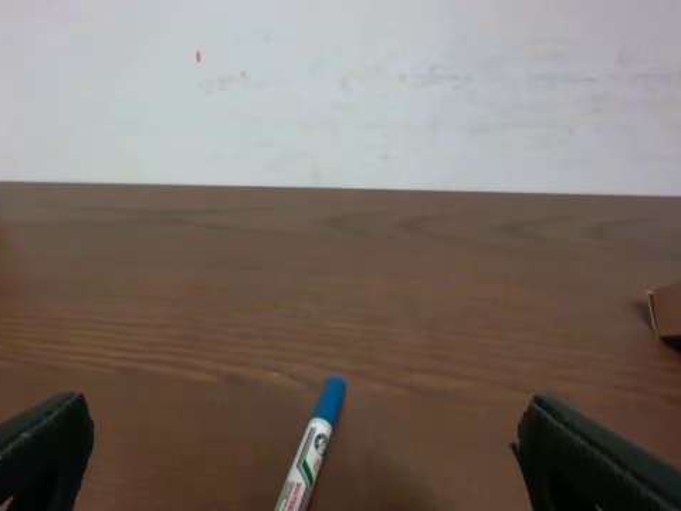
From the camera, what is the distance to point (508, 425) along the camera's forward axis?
302 millimetres

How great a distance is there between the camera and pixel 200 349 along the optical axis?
0.352m

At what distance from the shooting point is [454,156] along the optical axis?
1.916ft

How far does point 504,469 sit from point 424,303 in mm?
160

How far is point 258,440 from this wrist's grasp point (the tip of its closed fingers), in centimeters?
21.0

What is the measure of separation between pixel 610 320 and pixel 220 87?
0.480m

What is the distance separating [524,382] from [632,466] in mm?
284

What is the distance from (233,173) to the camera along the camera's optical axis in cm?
61.8

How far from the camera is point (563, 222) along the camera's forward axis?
54.7cm

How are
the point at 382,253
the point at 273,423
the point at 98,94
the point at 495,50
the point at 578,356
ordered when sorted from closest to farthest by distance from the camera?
1. the point at 273,423
2. the point at 578,356
3. the point at 382,253
4. the point at 495,50
5. the point at 98,94

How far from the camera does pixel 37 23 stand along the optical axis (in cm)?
53.0

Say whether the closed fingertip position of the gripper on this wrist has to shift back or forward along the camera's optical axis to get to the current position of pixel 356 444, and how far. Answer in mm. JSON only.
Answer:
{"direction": "forward", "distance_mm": 189}

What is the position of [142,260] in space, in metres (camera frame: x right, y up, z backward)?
(-0.206, -0.005, -0.463)

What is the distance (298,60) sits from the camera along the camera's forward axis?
0.535 metres

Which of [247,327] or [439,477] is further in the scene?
[247,327]

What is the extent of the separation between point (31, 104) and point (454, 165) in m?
0.564

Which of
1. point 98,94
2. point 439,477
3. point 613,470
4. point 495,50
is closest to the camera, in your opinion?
point 613,470

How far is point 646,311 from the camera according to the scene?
1.334ft

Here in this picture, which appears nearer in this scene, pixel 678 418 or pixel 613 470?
pixel 613 470

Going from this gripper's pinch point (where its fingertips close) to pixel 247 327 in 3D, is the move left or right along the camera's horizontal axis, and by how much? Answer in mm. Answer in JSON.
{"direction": "left", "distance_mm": 68}

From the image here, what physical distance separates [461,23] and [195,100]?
1.063 ft

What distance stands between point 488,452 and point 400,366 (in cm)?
8.2

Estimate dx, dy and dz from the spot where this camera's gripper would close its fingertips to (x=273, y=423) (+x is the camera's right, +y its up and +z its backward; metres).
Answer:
(-0.035, -0.075, -0.201)

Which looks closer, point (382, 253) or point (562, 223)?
point (382, 253)

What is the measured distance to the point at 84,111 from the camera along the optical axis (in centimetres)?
58.5

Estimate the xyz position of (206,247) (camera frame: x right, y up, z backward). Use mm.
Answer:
(-146, 8, -488)

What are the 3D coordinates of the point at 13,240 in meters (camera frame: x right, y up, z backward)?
(-0.375, 0.017, -0.495)
